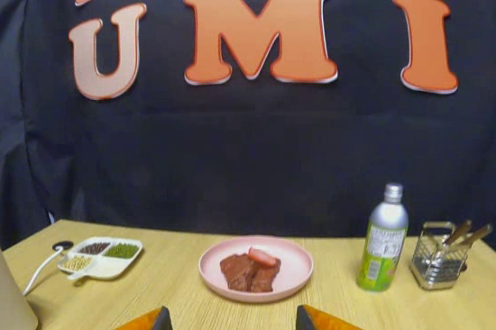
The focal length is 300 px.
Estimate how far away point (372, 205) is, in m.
0.68
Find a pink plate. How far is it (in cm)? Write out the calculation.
Pixel: (296, 269)
Opposite edges: (199, 269), (312, 269)
Size in pixels = 312 - 199 = 113 px
True size ≈ 20.6 cm
Depth = focal length · true size / size in pixels = 300 · 20.6 / 113 = 54.7 cm
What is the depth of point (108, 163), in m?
0.89
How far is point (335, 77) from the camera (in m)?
0.60
